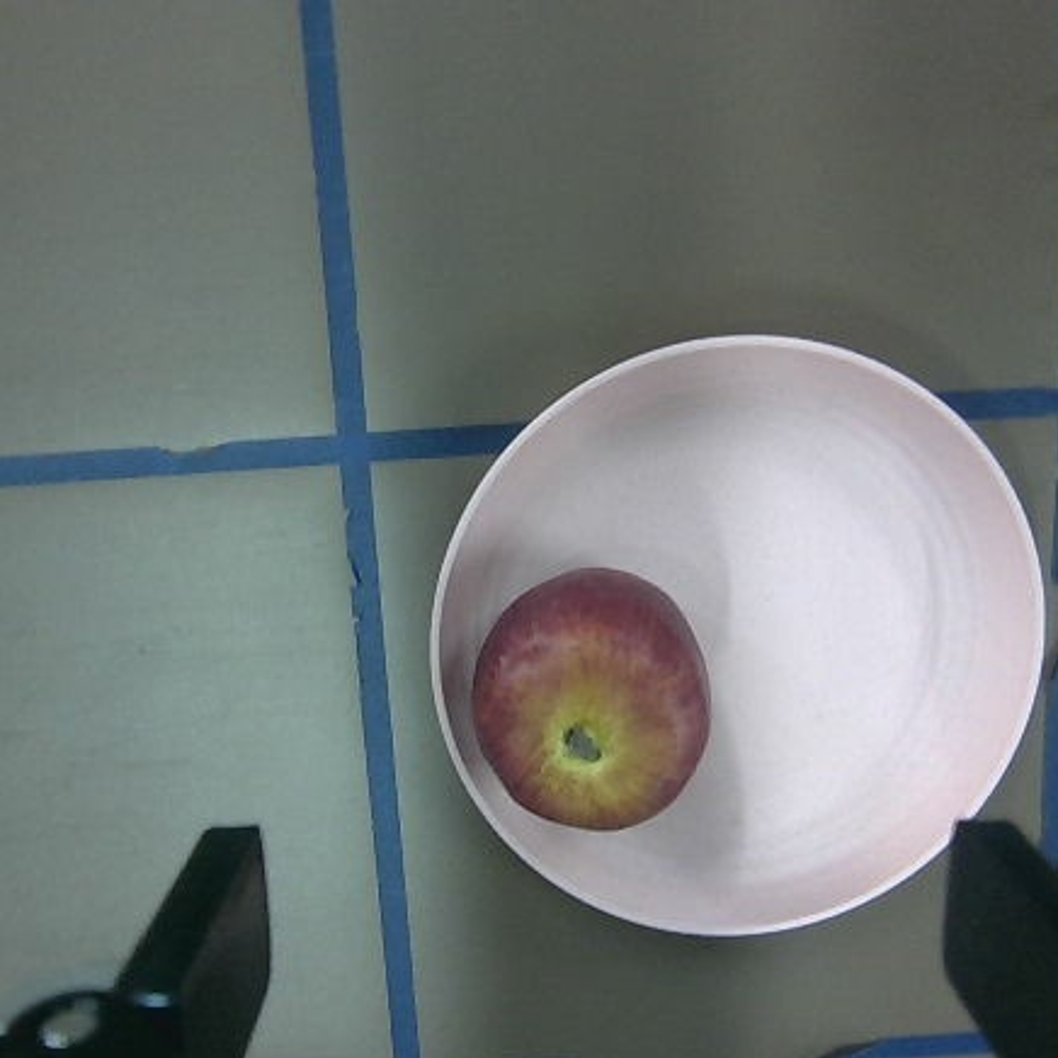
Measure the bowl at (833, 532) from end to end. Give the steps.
Physical size ≈ 19.6 cm
Edges: (430, 635), (1042, 635)
Apparent size = 1042 - 430 = 612 px
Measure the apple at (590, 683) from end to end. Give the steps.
Physical size ≈ 7.7 cm
Edges: (590, 569), (590, 828)
Apparent size = 828 - 569 = 259 px
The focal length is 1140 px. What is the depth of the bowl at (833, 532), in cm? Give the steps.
Distance = focal length × physical size / apparent size = 1140 × 19.6 / 612 = 36.5 cm
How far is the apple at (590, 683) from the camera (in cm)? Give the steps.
Distance = focal length × physical size / apparent size = 1140 × 7.7 / 259 = 33.9 cm
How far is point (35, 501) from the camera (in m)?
0.376
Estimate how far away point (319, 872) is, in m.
0.408
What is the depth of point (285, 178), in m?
0.355
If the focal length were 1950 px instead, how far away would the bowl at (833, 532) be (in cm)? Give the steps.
Distance = focal length × physical size / apparent size = 1950 × 19.6 / 612 = 62.5 cm
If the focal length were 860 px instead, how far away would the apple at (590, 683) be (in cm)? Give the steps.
Distance = focal length × physical size / apparent size = 860 × 7.7 / 259 = 25.6 cm
